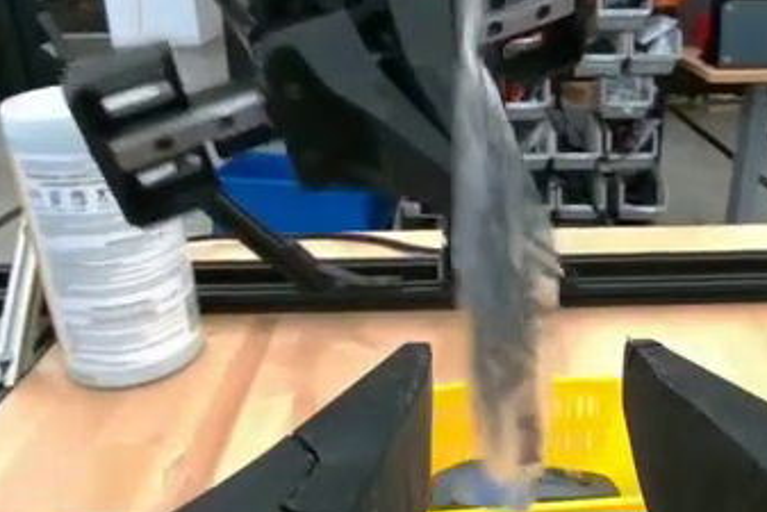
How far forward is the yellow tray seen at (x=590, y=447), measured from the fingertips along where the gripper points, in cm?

29 cm

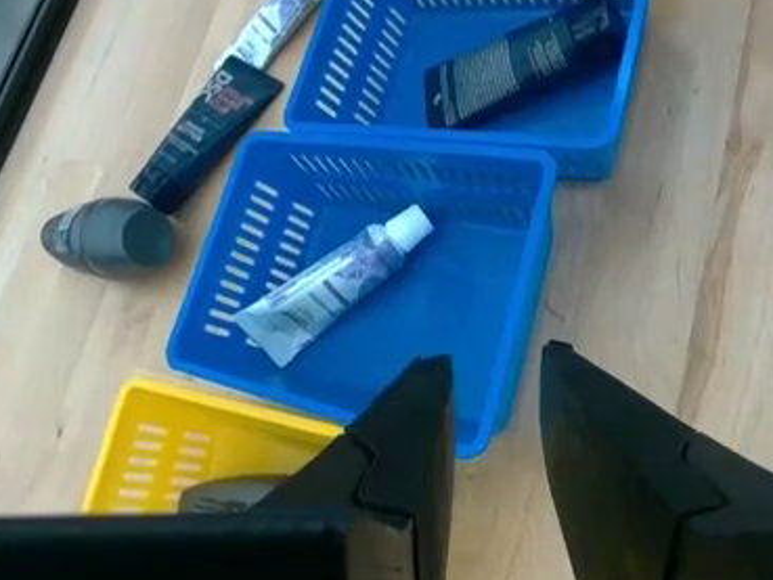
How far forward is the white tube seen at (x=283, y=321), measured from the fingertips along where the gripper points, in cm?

19 cm

